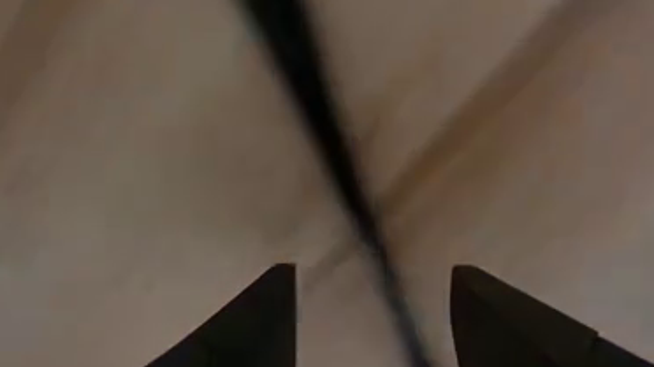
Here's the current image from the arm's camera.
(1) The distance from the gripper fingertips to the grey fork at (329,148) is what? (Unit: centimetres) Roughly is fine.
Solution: 3
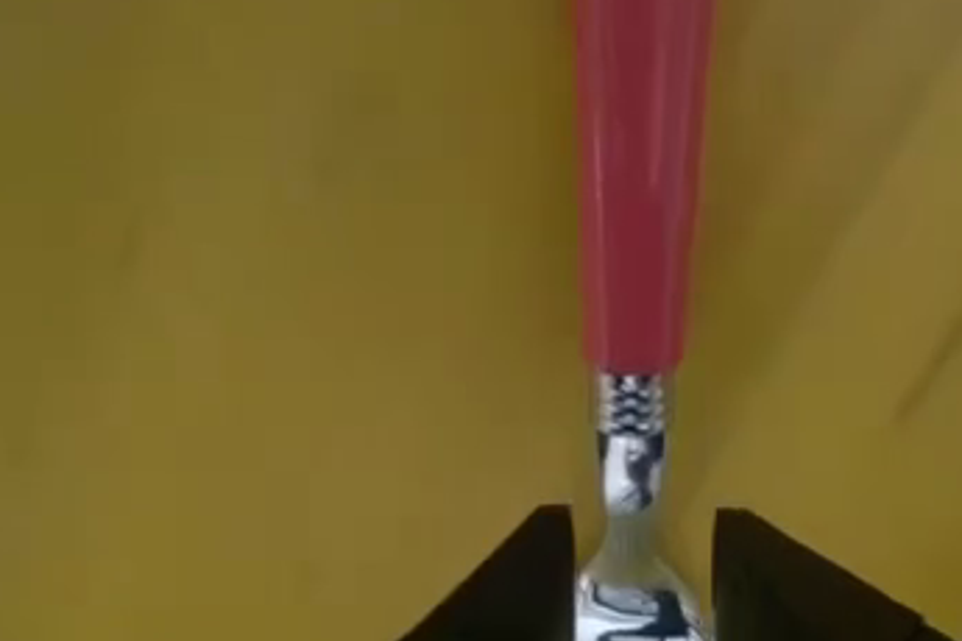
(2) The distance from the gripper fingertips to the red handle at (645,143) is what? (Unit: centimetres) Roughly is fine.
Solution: 5
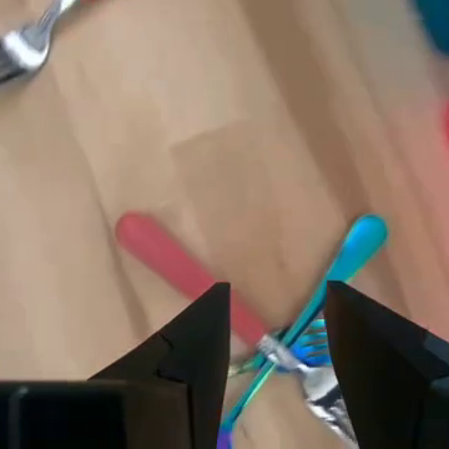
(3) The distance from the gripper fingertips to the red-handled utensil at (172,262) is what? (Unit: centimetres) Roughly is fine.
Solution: 11
